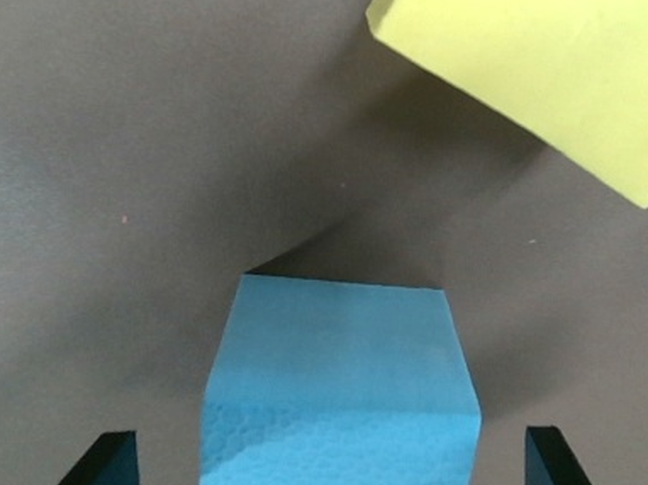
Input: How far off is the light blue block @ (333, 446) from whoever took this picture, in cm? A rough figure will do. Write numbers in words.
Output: fourteen centimetres
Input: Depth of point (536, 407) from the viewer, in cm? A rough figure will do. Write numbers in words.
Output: twenty-one centimetres
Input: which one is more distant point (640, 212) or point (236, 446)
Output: point (640, 212)
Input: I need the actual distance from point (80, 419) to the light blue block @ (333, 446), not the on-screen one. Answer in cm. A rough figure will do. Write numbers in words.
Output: eleven centimetres
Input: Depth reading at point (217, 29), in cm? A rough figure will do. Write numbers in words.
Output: seventeen centimetres
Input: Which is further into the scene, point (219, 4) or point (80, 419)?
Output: point (80, 419)
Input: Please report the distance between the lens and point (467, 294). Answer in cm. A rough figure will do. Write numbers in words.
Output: nineteen centimetres
